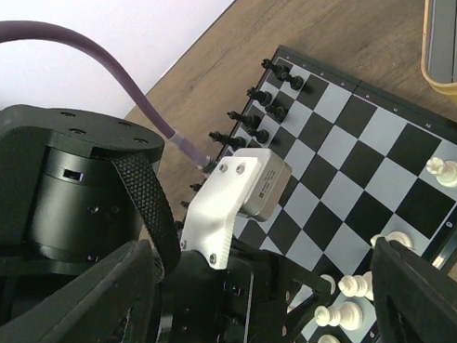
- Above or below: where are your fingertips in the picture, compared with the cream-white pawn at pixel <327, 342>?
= above
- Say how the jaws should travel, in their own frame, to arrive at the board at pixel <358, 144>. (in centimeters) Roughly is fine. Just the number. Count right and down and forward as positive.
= +8, +7, +21
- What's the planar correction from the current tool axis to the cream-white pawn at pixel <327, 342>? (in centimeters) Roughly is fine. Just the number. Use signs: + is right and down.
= +5, +18
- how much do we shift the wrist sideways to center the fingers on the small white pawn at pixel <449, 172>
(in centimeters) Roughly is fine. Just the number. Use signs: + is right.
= +12
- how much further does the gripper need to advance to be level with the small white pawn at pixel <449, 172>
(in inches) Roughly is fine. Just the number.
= 5
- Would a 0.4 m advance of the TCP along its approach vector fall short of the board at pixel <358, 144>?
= nope
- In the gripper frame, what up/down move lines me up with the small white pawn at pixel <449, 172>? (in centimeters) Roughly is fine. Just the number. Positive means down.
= +5
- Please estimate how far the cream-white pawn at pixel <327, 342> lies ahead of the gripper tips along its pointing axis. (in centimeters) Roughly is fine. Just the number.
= 10
